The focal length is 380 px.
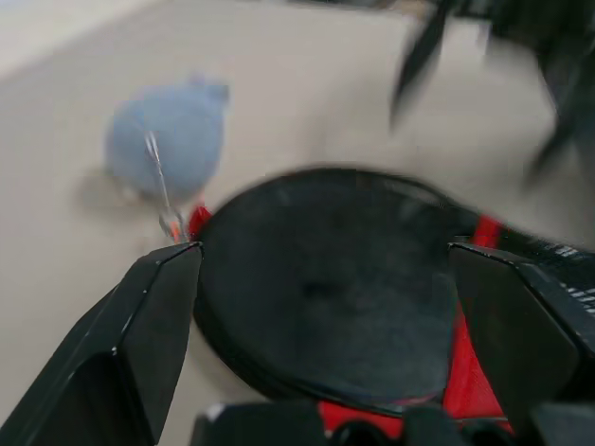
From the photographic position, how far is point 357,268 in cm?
22.0

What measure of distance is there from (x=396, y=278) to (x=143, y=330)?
6.77 inches

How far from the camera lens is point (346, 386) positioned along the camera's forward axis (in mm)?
169

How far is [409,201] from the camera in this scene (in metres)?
0.261

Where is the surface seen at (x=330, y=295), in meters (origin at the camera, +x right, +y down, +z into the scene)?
(0.018, 0.040, 0.206)

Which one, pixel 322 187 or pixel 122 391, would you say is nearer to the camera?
pixel 122 391

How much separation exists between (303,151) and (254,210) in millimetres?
88

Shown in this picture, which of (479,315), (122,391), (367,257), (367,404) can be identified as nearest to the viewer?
(122,391)

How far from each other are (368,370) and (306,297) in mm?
50

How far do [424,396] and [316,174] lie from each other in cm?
16.6

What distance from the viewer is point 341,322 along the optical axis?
0.194 meters

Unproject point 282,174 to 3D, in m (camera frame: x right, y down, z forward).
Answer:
(-0.011, -0.036, 0.280)

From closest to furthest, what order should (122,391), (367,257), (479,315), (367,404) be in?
(122,391)
(479,315)
(367,404)
(367,257)

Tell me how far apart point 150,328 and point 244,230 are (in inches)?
6.74

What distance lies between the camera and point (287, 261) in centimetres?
22.3

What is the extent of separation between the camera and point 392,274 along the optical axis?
0.711 feet

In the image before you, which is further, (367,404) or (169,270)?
(367,404)

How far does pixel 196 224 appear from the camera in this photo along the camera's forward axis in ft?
0.776

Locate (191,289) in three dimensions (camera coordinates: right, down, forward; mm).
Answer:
(-27, 17, 94)

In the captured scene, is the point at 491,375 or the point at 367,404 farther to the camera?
the point at 367,404

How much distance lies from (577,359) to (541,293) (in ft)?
0.043

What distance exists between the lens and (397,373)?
0.173m

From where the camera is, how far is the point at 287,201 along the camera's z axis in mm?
259
